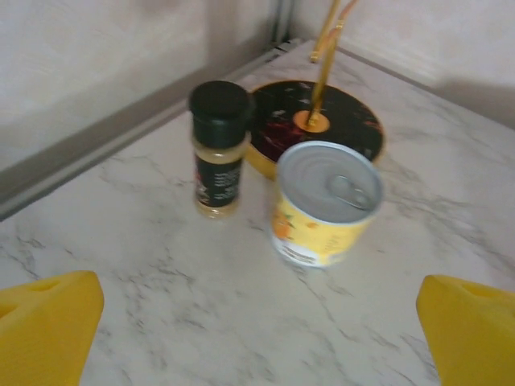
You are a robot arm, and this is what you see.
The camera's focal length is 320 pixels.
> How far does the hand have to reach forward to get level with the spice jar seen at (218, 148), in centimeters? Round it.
12 centimeters
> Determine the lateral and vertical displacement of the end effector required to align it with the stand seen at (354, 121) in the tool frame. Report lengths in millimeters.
97 millimeters to the right / 26 millimeters down
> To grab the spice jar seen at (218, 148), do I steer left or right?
left
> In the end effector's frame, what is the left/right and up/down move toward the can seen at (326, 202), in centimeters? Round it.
4 centimeters to the right / 4 centimeters down
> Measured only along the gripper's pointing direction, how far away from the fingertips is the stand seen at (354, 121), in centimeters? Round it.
26 centimeters
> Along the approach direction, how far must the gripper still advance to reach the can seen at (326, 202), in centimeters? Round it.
11 centimeters
